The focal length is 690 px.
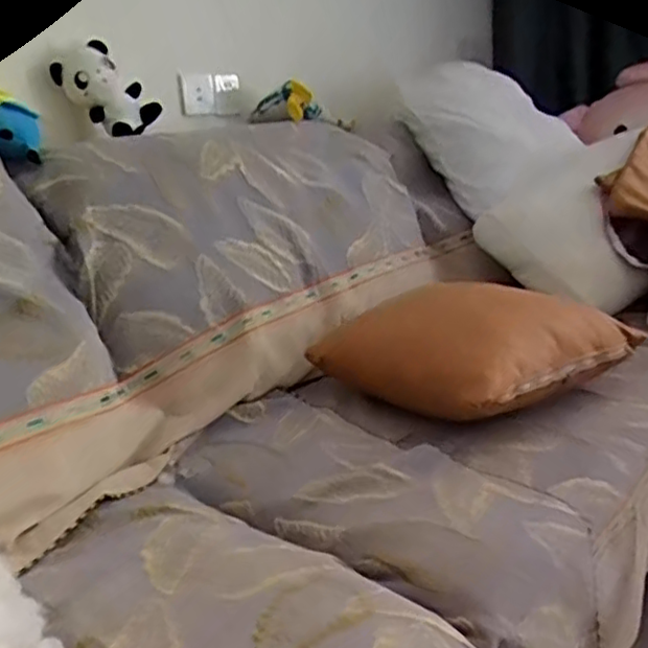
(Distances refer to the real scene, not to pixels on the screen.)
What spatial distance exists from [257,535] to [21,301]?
0.506 meters

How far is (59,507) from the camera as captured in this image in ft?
3.158

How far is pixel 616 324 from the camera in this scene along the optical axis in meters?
1.188

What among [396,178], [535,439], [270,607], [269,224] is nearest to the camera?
[270,607]

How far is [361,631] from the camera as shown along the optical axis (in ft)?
2.361

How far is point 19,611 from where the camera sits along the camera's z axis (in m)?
0.706

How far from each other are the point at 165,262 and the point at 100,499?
438 millimetres

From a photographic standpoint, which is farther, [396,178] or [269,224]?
[396,178]

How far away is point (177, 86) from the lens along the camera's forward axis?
1.704 metres

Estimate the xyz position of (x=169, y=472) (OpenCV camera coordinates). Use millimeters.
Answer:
(-251, 243, 1119)

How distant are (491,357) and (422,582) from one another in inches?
15.19

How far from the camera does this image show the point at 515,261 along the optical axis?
5.749ft

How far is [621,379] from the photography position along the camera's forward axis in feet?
3.940

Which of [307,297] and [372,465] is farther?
[307,297]

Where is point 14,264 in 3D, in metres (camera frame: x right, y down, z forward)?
(-0.479, -0.091, 1.062)

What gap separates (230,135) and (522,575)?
41.44 inches

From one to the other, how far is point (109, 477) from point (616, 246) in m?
1.191

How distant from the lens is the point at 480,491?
3.176 feet

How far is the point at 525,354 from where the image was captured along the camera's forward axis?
1.108 m

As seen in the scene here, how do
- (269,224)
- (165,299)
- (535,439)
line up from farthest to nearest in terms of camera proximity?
(269,224)
(165,299)
(535,439)

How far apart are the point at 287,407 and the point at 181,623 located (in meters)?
0.603

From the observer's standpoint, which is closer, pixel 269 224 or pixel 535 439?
pixel 535 439

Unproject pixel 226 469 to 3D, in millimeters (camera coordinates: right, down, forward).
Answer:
(-155, 231, 1088)
